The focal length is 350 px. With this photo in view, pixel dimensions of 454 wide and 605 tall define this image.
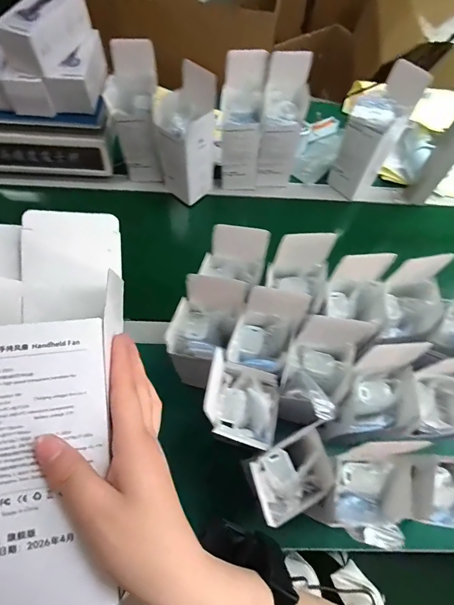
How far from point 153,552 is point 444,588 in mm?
1418

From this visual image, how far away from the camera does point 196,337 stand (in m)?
0.471

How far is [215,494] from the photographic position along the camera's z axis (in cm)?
56.3

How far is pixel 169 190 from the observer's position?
0.772 m

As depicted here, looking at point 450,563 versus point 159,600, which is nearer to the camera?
point 159,600

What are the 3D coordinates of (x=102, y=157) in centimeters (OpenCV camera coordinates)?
(-25.7, -30.0, 73.4)

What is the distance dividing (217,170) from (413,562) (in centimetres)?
137.0

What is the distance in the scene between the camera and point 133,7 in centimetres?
85.5

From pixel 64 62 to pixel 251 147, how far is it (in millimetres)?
368

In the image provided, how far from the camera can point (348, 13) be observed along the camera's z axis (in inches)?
62.77

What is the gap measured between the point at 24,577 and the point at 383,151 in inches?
31.18

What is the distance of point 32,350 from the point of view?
197 millimetres

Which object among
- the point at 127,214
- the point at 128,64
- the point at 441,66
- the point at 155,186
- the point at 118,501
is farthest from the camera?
the point at 441,66

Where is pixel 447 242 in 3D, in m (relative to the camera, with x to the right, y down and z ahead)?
(0.664, -0.182, 1.070)

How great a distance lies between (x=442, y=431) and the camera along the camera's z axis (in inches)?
17.42

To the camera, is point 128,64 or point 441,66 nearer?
point 128,64

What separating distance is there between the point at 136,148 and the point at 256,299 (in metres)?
0.455

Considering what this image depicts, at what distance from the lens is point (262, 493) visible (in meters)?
0.364

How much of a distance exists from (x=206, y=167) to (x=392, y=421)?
0.550 meters

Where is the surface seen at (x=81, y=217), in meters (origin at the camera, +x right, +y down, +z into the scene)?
(-0.112, -0.066, 0.273)

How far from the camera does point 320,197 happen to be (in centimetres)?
79.6

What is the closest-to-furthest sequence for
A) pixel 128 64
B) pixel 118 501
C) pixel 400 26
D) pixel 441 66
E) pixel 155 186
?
pixel 118 501
pixel 128 64
pixel 155 186
pixel 441 66
pixel 400 26

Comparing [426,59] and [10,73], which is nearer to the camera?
[10,73]
